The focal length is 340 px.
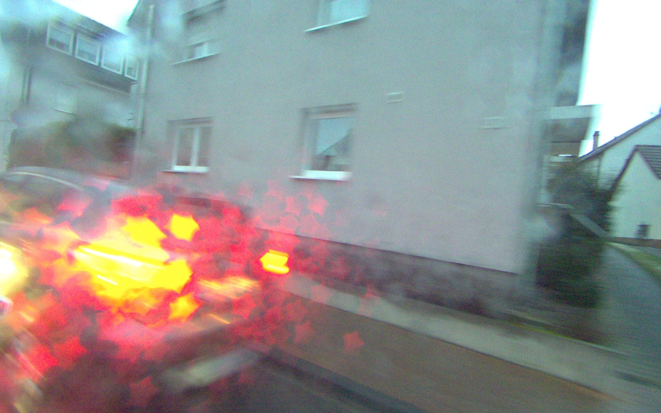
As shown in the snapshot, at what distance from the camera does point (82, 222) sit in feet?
6.84

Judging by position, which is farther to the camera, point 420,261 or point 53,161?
point 53,161

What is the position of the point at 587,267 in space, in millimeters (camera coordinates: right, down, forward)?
(4476, 875, 5949)

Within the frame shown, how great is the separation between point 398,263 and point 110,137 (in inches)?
346

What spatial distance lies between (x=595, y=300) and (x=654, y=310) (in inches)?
58.3

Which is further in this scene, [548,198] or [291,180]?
[548,198]

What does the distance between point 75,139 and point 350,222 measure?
8.15 metres

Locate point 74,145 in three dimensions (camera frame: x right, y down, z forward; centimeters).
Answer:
(-686, -181, 907)

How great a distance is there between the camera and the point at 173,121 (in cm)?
908

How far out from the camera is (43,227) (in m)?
2.46

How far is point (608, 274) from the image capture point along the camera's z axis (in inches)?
326

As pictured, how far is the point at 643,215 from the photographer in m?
17.2

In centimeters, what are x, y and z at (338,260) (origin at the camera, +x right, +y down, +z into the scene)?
(10, 67, 533)

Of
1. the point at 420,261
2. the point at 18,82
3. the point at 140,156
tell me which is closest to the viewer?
the point at 420,261

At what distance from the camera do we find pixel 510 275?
4.45 metres

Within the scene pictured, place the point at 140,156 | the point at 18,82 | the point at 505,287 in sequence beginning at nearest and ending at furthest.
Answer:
the point at 505,287 < the point at 140,156 < the point at 18,82

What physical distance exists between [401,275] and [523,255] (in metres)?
1.91

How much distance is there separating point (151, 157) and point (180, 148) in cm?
87

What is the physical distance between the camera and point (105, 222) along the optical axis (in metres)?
2.09

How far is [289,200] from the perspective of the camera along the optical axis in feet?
21.7

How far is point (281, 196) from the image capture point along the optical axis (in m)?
6.74

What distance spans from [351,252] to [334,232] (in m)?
0.90

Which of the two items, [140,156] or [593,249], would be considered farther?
[140,156]
